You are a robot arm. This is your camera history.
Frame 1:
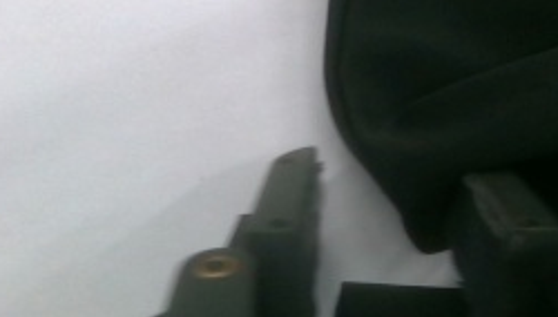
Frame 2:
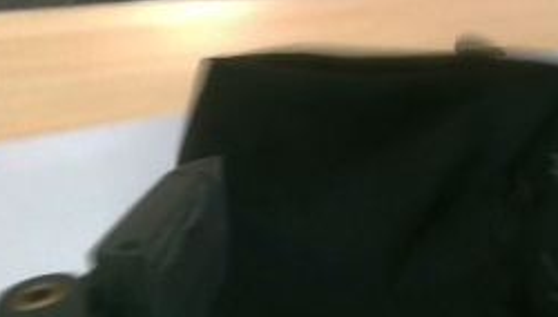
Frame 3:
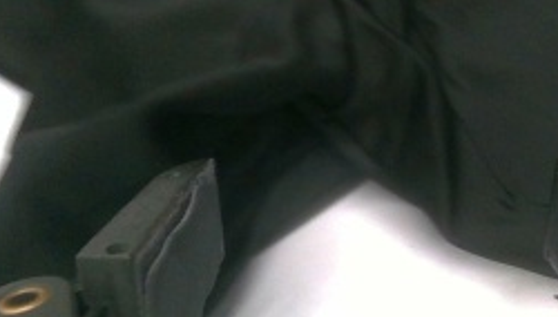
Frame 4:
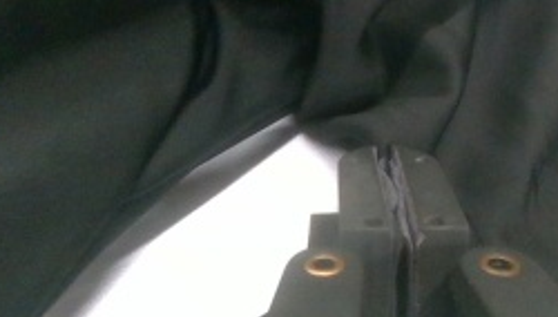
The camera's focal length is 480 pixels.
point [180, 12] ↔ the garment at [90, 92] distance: 3.9cm
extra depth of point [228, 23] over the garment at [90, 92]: 2.4cm
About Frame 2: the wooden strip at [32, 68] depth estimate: 28.4cm
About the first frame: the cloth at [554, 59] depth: 9.8cm
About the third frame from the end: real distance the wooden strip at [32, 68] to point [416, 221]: 22.5cm
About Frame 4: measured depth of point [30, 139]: 10.3cm
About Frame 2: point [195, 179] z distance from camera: 9.2cm
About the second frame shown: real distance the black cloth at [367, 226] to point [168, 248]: 16.6cm
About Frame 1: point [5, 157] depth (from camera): 11.9cm
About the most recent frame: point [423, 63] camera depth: 16.3cm
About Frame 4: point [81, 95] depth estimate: 11.2cm
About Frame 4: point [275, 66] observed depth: 13.8cm
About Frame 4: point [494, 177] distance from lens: 14.4cm
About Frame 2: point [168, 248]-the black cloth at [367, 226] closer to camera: point [168, 248]
